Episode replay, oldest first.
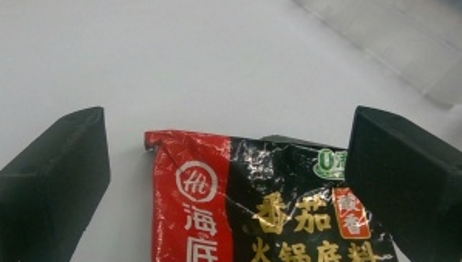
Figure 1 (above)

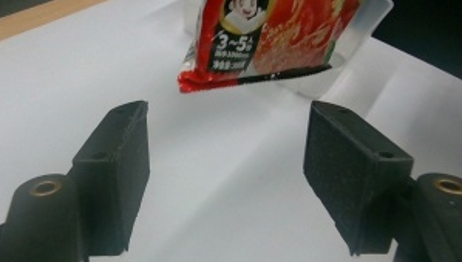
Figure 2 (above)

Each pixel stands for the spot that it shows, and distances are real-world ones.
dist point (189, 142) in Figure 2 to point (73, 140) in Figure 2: 111 mm
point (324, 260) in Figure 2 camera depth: 282 mm
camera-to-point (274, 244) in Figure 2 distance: 282 mm
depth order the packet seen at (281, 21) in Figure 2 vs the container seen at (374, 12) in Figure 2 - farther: The container
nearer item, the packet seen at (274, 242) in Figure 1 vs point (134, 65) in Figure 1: The packet seen at (274, 242) in Figure 1
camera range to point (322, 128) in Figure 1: 281 mm
